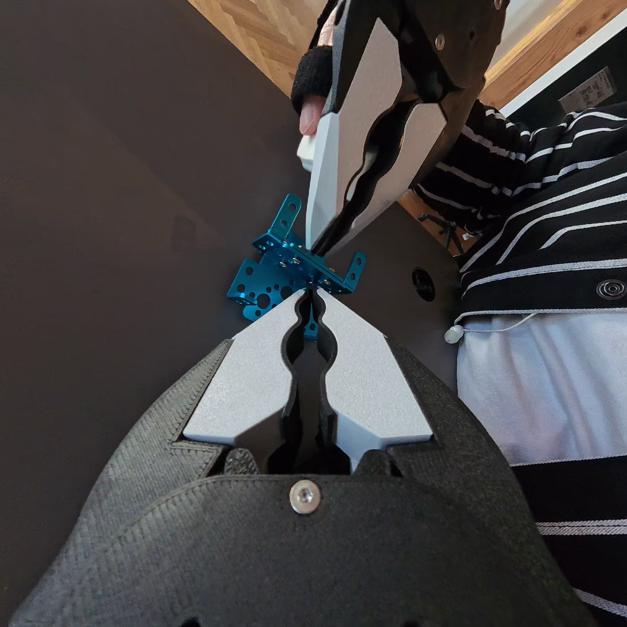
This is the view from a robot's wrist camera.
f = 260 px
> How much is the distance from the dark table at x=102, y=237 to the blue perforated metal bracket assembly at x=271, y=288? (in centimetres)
approximately 7.7 centimeters
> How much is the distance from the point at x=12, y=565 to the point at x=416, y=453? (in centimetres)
approximately 12.1 centimeters
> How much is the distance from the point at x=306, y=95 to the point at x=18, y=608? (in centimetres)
approximately 22.9 centimeters
